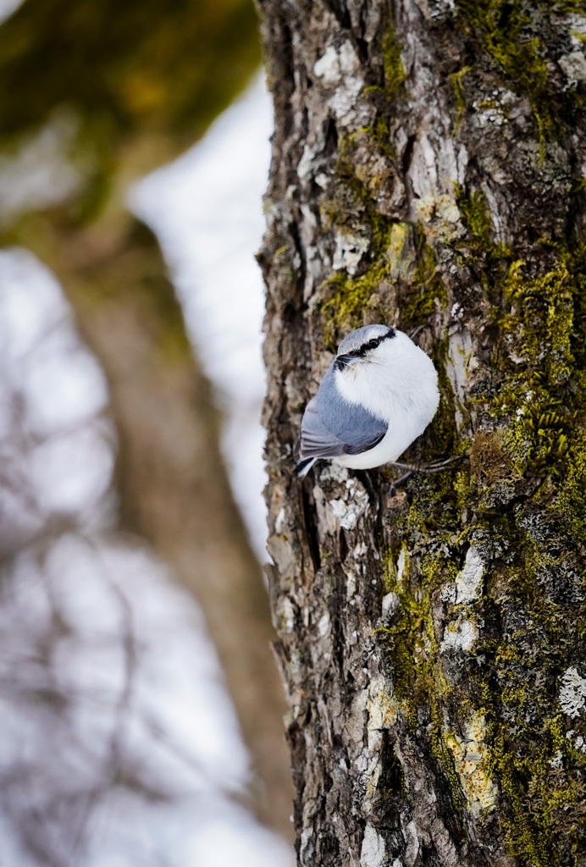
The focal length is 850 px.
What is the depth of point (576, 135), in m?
0.481
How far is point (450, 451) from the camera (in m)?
0.464
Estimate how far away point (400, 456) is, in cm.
48.0
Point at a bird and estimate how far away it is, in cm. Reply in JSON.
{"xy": [369, 402], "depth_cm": 50.5}
